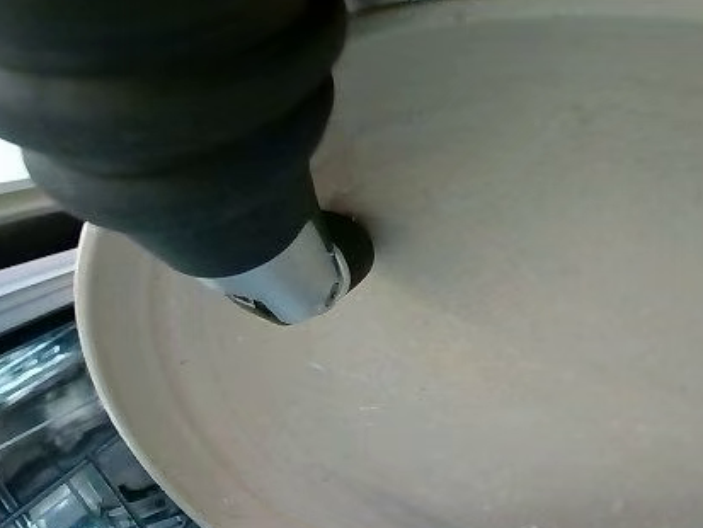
- Need to know the nearer one: the surface at 598,121 or the surface at 371,222.
- The surface at 598,121 is nearer the lens.
- What distance is the surface at 213,413 from the camera at in cm?
- It's 15.0 cm away.
- Which is closer to the camera if you compare the surface at 421,368 and the surface at 373,91?
- It's the surface at 373,91.
- What's the range from the camera to the surface at 208,263 in cm?
- Its depth is about 7.5 cm.
- Taking depth into account, what's the distance between the surface at 373,91 and the surface at 208,263 in cm?
- roughly 4.2 cm
